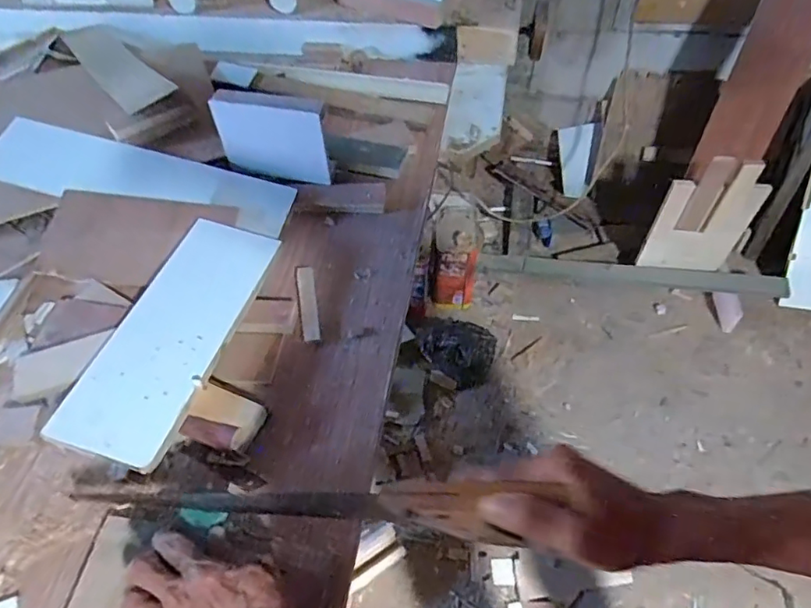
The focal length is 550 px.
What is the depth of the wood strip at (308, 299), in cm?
66.0
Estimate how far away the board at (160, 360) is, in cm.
60.0
